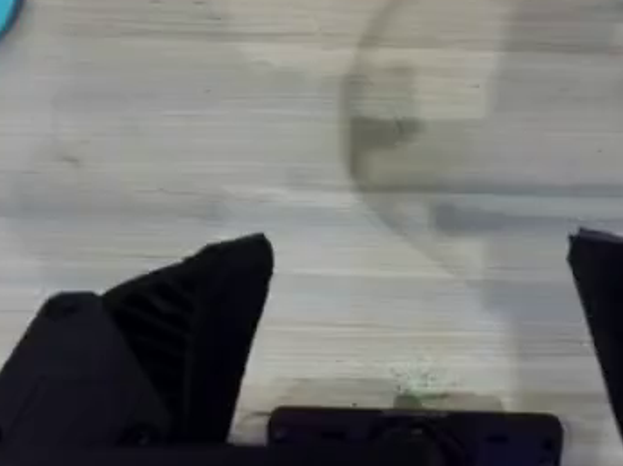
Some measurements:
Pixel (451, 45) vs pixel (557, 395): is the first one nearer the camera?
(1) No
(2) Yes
2

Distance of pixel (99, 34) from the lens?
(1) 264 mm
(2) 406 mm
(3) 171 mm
2

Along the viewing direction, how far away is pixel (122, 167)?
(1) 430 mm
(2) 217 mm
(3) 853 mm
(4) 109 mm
1

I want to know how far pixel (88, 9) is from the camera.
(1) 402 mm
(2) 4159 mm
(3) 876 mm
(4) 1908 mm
1

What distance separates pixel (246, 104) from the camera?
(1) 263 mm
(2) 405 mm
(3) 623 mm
2

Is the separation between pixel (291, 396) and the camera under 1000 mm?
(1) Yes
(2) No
1

